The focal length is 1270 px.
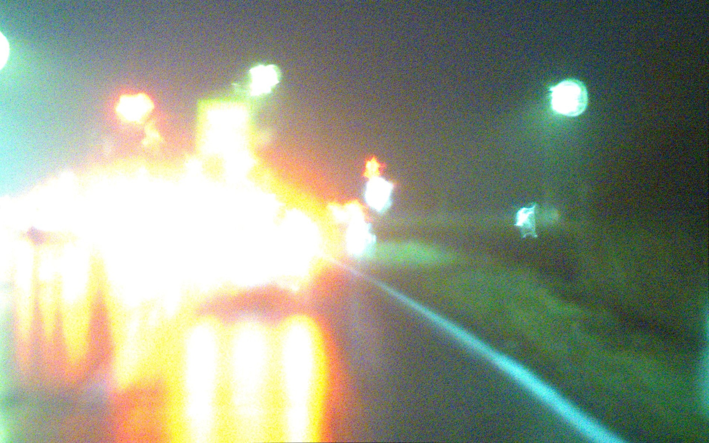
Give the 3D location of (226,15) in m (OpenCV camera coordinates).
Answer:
(-6.64, -10.62, 67.09)

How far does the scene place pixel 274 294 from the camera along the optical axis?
16569mm

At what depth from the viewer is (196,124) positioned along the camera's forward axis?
221ft

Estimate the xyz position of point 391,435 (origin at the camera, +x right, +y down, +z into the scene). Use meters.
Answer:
(0.25, 1.37, 7.96)

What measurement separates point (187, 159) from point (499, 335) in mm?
53950

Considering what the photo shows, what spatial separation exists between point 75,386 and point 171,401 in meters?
1.17

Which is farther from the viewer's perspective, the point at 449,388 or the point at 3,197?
the point at 3,197

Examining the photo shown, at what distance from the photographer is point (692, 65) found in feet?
60.9

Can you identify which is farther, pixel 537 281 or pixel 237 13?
pixel 237 13

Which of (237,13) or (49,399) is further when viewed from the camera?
(237,13)

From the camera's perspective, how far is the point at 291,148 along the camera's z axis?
67896mm

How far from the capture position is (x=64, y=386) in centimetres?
957

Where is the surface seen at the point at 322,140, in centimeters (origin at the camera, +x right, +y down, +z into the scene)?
(-159, -411, 6815)

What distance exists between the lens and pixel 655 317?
58.4 feet

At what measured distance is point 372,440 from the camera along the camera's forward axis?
7.82 meters

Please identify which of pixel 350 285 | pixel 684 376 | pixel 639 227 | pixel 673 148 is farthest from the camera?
pixel 639 227

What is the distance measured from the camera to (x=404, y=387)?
9.95 m

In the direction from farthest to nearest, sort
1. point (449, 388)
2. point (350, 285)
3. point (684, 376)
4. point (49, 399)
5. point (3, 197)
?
point (3, 197) → point (350, 285) → point (684, 376) → point (449, 388) → point (49, 399)

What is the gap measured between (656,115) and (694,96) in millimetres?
1902

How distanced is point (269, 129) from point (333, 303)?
5172cm

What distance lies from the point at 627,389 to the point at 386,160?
197 feet

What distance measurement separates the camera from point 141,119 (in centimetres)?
6686

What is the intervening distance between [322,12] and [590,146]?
4701 cm
